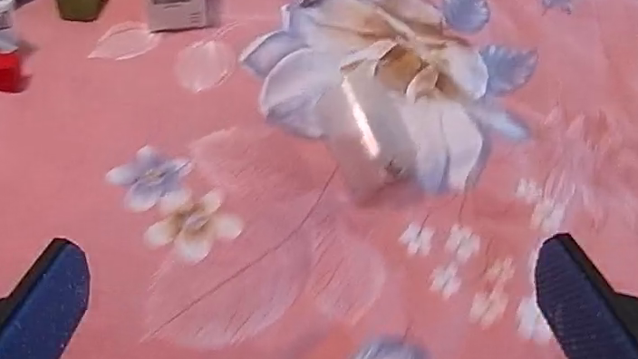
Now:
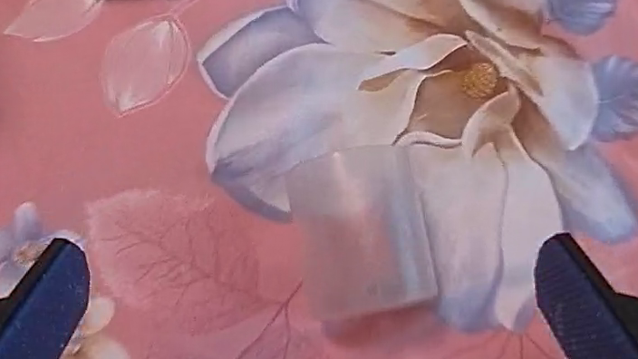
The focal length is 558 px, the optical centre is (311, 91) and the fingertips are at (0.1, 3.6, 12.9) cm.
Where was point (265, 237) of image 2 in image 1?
[307, 149]
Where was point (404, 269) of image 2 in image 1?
[398, 158]
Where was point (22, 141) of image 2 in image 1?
[129, 114]
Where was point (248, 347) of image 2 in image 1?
[311, 210]
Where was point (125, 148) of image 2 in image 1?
[206, 109]
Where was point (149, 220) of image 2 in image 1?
[233, 145]
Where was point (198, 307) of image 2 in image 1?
[277, 187]
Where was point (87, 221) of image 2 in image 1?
[192, 151]
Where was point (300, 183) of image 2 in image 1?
[321, 118]
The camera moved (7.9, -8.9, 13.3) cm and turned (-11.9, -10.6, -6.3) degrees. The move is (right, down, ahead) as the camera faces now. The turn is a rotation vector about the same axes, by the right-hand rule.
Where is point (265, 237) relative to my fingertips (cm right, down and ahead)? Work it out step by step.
In image 1: (307, 149)
Lens distortion: small
Without the rotation = (307, 149) rotated by (11.9, 10.6, 6.3) degrees = (411, 38)
Shift in y = 38 − 237 = -199 px
Pixels from centre = 38 − 91 = -53 px
Depth = (focal length × move down − pixels from centre × move ahead) / shift = (558 × (-8.9) − (-53) × 13.3) / (-199) = (-4966.2 − (-704.9)) / (-199) = -4261.3 / (-199) = 21.4 cm
Right of the camera ≈ -1.8 cm
Down from the camera ≈ 5.8 cm
Offset = (right, down, depth) − fingertips = (-1.8, 5.8, 21.4) − (0.1, 3.6, 12.9) = (-1.9, 2.2, 8.5) cm
Between the fingers? no
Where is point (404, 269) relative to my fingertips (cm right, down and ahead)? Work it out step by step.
In image 1: (398, 158)
Lens distortion: small
Without the rotation = (398, 158) rotated by (11.9, 10.6, 6.3) degrees = (506, 57)
Shift in y = 57 − 269 = -212 px
Pixels from centre = 57 − 91 = -34 px
Depth = (focal length × move down − pixels from centre × move ahead) / shift = (558 × (-8.9) − (-34) × 13.3) / (-212) = (-4966.2 − (-452.2)) / (-212) = -4514 / (-212) = 21.3 cm
Right of the camera ≈ 3.7 cm
Down from the camera ≈ 7.1 cm
Offset = (right, down, depth) − fingertips = (3.7, 7.1, 21.3) − (0.1, 3.6, 12.9) = (3.6, 3.5, 8.4) cm
Between the fingers? no
